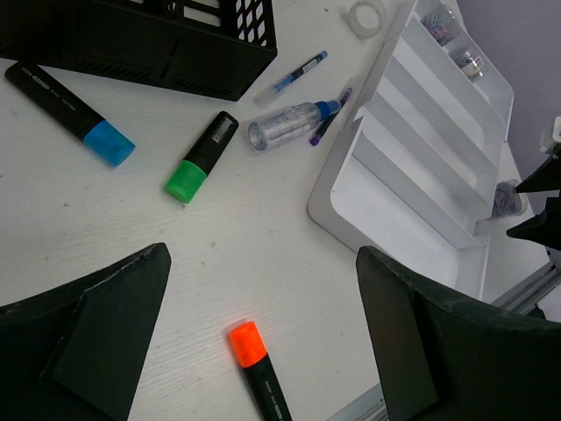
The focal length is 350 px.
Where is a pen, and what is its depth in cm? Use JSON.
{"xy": [63, 105], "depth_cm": 27.3}
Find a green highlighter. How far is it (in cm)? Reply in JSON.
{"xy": [195, 167], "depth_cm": 31.6}
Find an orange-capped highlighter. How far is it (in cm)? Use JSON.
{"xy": [250, 350], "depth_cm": 30.8}
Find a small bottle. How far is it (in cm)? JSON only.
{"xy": [267, 133], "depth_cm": 35.0}
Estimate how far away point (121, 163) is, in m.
0.30
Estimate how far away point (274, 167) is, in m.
0.38
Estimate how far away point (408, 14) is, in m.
0.51
